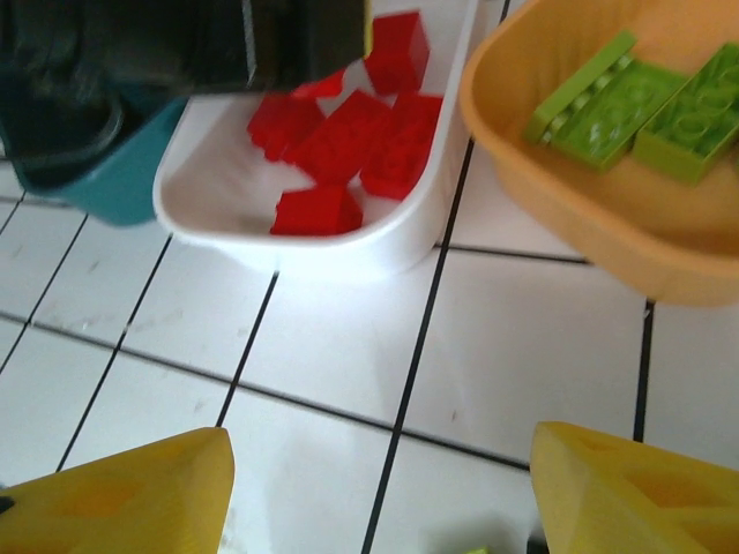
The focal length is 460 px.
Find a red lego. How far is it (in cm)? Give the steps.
Location: (327, 210)
Opposite edges: (277, 211), (361, 211)
Span in pixels = 361 - 277 = 84 px
True span ≈ 4.7 cm
Distance = focal length * true span / span in pixels = 460 * 4.7 / 84 = 25.7 cm
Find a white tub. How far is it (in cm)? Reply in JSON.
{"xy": [216, 187], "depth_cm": 29.0}
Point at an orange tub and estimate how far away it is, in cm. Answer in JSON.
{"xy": [684, 268], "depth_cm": 14.5}
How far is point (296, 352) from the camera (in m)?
0.253
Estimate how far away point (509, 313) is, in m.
0.223
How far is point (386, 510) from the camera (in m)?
0.205
